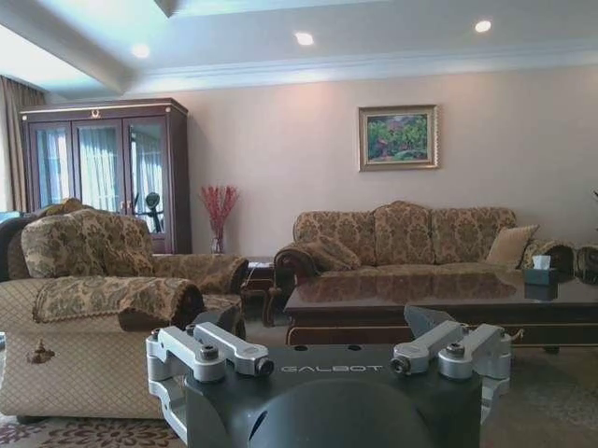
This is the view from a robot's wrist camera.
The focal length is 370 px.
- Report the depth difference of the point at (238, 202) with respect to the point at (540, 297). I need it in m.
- ~2.14 m.
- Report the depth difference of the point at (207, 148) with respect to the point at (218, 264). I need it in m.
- ~1.44 m.
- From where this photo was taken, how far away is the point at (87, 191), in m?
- ~3.56 m.
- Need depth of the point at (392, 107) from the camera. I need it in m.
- ~3.65 m.
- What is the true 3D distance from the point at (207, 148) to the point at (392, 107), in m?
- ~1.92 m.
